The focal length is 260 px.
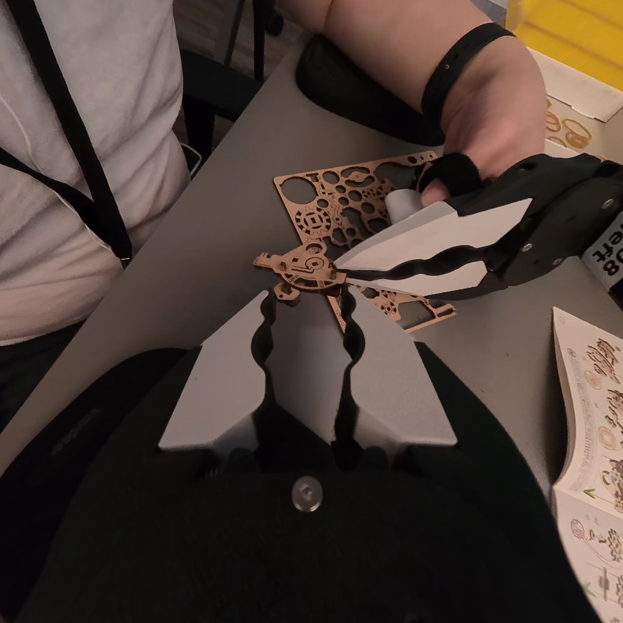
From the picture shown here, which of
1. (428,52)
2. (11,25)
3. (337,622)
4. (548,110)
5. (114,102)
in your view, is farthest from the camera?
(548,110)

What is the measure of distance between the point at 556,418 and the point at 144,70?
0.39 meters

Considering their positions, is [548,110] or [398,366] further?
[548,110]

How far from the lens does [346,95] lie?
268mm

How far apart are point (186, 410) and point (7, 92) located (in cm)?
17.7

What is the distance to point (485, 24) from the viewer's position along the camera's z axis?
19.4 centimetres

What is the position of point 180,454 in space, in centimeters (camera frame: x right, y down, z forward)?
(-3.0, 3.3, 6.1)

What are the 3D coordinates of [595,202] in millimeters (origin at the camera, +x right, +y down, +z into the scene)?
(152, -58, 140)

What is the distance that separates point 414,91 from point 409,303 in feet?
0.65

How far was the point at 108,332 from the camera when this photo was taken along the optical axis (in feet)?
0.54

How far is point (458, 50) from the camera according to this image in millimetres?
200

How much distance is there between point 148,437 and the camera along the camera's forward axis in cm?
6.4

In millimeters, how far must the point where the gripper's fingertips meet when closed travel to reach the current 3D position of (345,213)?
115

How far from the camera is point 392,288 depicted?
158mm

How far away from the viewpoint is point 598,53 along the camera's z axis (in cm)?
32.9

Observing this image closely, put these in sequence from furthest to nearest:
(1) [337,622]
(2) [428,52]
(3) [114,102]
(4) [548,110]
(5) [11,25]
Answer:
(4) [548,110] > (2) [428,52] > (3) [114,102] > (5) [11,25] > (1) [337,622]

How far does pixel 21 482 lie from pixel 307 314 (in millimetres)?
166

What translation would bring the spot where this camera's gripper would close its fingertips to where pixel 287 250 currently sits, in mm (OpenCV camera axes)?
(-17, -35, 56)

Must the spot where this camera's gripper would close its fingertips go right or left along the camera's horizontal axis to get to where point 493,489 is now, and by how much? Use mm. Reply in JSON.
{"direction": "right", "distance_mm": 39}

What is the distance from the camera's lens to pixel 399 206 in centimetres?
16.1

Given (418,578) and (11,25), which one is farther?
(11,25)

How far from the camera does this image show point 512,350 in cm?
21.7

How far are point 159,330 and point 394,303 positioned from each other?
170mm

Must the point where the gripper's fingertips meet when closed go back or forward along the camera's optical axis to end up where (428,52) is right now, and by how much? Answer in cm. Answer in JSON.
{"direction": "forward", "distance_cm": 6.6}

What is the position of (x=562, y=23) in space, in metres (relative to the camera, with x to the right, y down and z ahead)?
(0.305, -0.350, 0.318)

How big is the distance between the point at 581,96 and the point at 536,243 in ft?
1.37

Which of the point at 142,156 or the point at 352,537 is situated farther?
the point at 142,156
